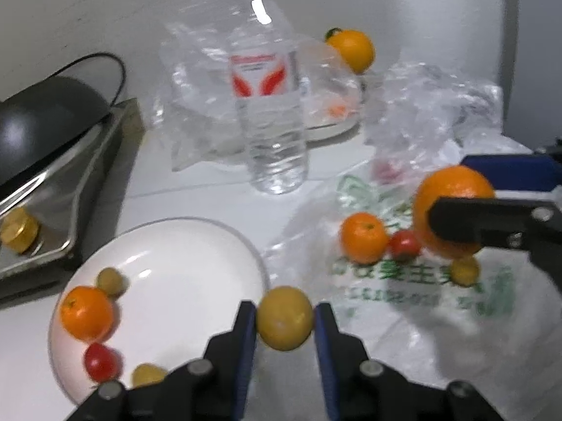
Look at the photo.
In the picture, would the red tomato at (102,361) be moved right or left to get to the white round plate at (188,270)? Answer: right
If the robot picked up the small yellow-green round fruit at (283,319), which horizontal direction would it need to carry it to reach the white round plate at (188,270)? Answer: left
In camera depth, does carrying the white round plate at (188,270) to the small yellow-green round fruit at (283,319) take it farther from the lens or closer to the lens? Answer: closer
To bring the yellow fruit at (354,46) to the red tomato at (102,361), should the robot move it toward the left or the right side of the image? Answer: left
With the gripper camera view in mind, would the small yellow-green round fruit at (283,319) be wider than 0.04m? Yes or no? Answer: No.
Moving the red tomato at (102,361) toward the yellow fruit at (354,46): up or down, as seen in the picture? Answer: up
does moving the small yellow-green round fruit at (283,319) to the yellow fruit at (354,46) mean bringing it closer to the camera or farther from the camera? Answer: farther
